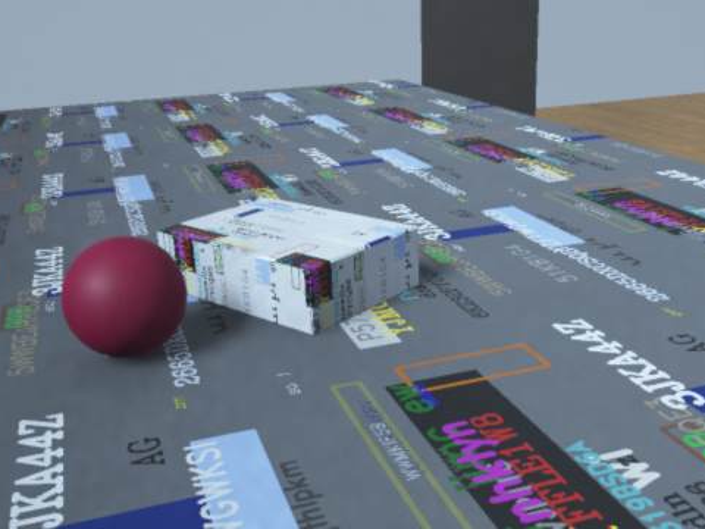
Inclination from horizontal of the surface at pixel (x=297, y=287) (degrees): 90
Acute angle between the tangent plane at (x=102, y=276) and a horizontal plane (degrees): 51
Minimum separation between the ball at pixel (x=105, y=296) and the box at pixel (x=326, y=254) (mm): 25
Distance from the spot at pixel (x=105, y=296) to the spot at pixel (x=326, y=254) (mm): 77
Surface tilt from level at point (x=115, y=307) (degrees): 79
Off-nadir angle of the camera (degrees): 71
